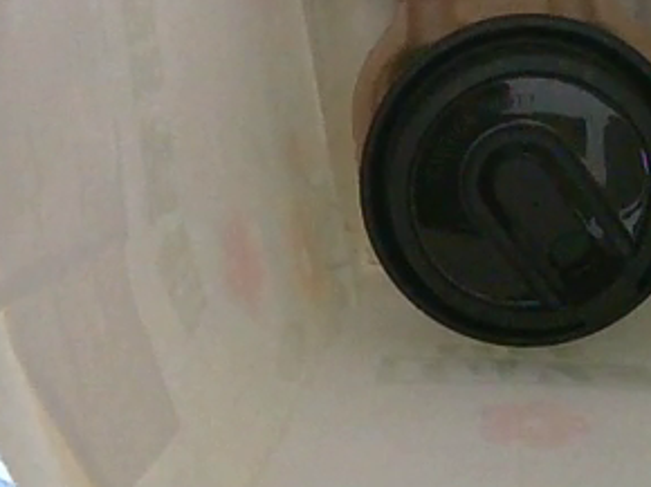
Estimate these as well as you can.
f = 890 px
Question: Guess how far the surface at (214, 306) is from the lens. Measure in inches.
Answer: 7.2 in, roughly.

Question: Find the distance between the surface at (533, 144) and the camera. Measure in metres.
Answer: I'd say 0.215 m.

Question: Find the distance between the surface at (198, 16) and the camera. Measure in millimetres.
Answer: It's 196 mm away.

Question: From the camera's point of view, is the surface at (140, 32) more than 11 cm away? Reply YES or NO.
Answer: YES

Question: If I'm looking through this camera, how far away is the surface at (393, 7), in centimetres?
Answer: Maybe 30.9 cm.

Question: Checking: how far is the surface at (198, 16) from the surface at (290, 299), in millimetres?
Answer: That's roughly 78 mm.

